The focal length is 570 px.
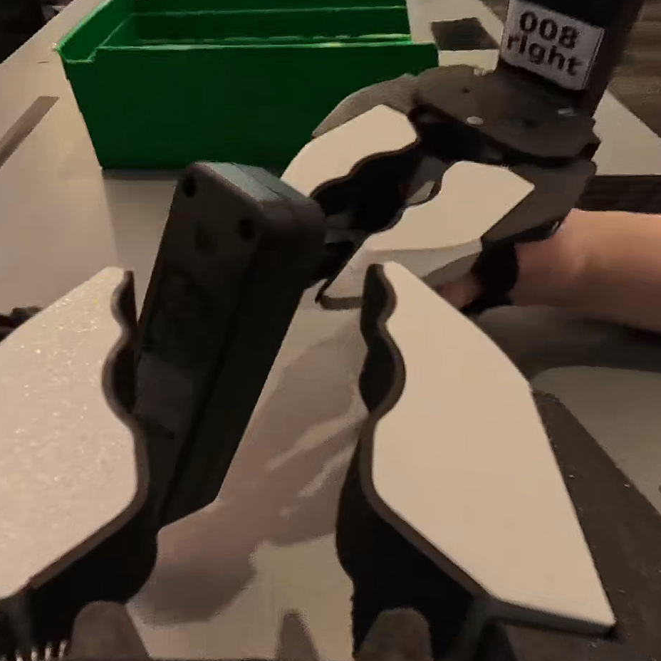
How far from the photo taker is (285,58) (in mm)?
404

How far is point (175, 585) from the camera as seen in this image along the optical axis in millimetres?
220

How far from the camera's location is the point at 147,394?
164 mm

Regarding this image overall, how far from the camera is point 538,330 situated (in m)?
0.343

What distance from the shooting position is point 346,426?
284mm

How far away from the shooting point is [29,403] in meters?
0.082

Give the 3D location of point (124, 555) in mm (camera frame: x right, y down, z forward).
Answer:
(-26, 28, 69)

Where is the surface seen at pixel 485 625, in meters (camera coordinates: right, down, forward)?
(0.016, 0.031, 0.066)

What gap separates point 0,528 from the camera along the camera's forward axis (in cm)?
6.5

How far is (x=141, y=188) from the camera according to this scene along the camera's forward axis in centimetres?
44.9

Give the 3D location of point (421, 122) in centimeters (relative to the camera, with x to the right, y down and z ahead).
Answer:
(3.4, -8.3, 23.1)

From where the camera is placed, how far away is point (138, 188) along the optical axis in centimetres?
44.9
